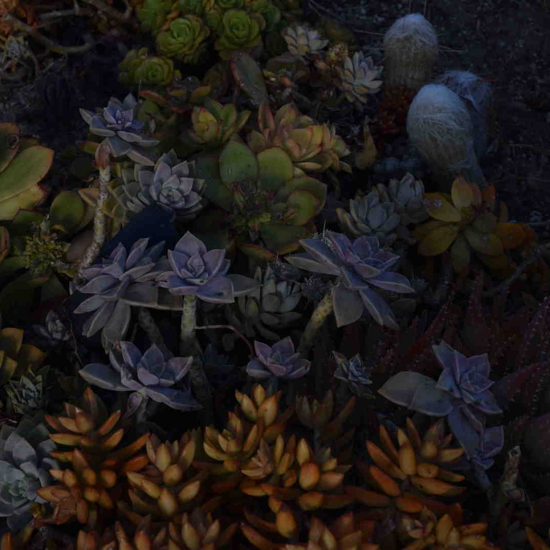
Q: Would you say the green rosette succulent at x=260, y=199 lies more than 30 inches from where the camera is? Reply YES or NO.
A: YES
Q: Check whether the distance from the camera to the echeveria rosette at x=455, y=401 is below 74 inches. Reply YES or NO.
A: YES
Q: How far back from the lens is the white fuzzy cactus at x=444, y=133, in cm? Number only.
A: 112.2
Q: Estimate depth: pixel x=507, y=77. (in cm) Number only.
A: 136.9
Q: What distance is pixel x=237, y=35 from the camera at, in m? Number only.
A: 1.193
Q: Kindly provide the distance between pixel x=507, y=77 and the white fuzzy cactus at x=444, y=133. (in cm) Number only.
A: 29.7
